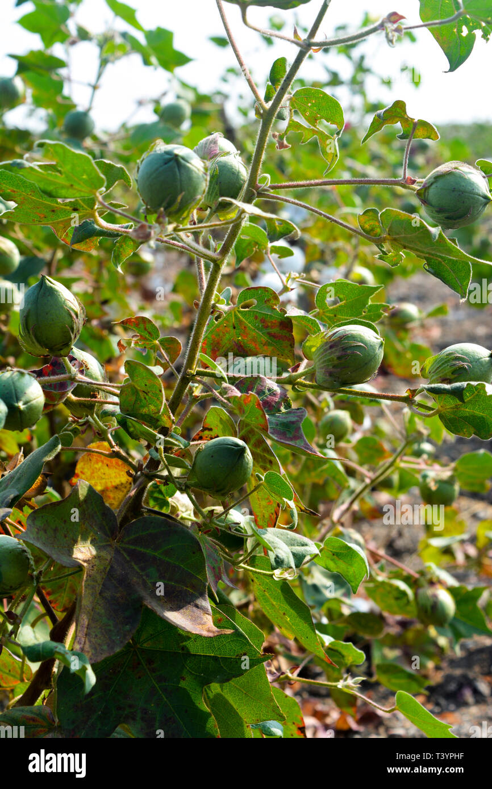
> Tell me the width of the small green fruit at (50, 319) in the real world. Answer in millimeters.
About 34 millimeters.
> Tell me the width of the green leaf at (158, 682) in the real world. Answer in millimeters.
About 113 millimeters.
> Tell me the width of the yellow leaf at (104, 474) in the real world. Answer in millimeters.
About 35 millimeters.
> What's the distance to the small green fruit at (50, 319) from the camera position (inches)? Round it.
About 20 inches.
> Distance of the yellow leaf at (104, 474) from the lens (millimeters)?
About 577 millimeters.
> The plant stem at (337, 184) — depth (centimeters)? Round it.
About 49 centimeters.
